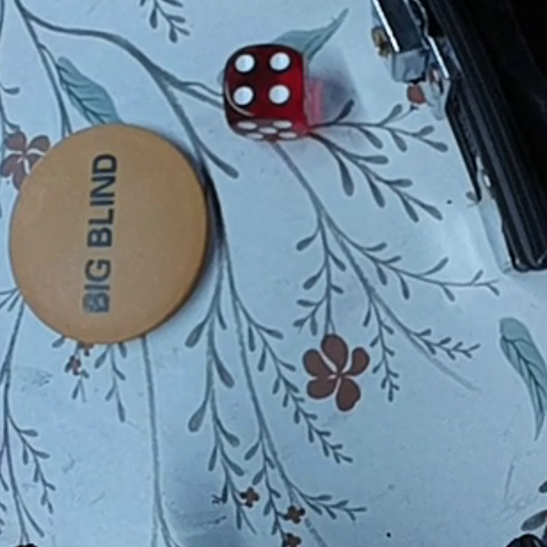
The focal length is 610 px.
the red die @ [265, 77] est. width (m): 0.016
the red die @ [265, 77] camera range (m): 0.112
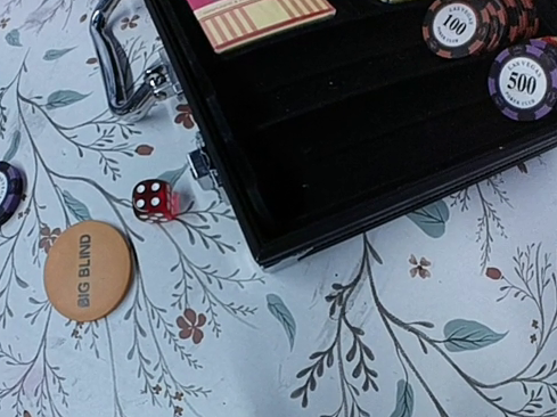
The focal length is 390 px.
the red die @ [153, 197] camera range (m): 0.164
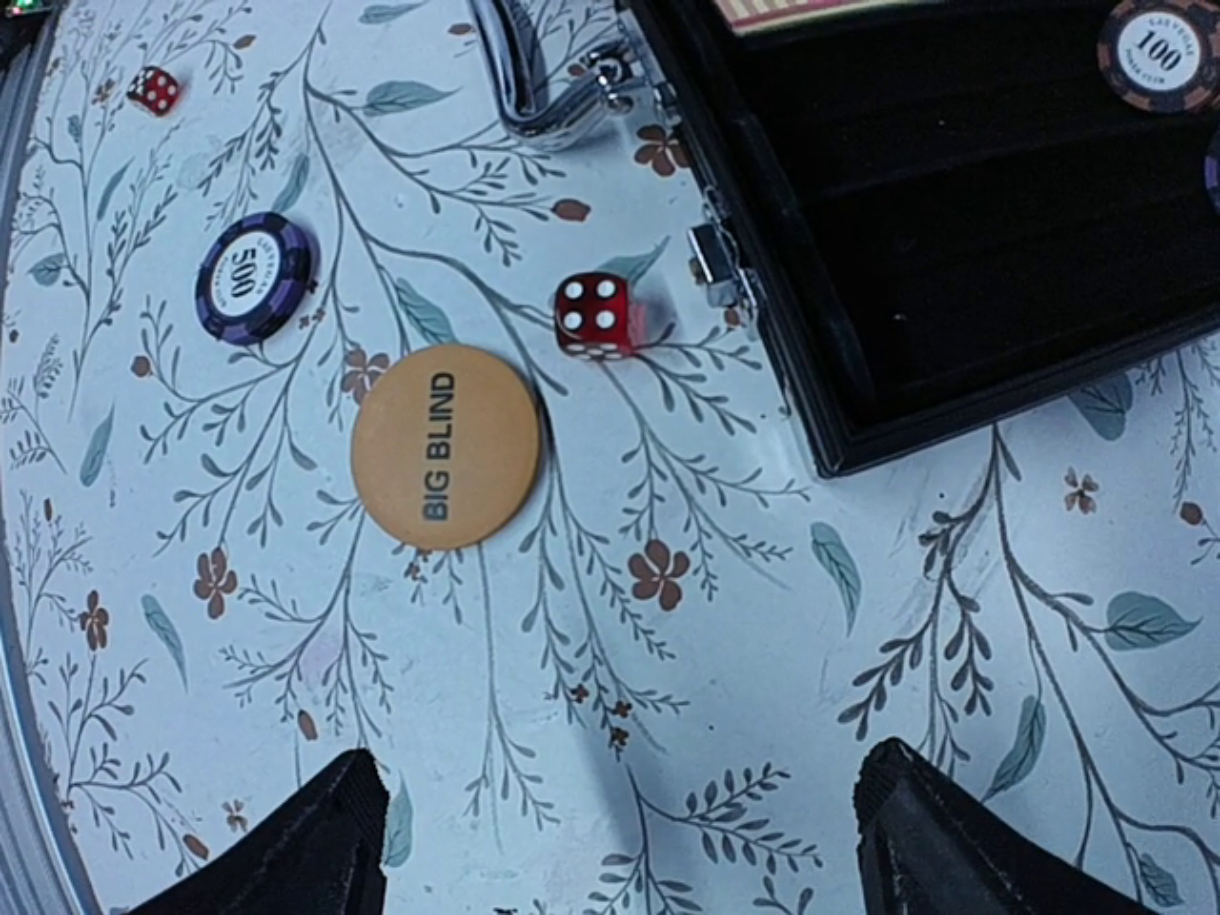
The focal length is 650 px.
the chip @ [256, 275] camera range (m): 0.160
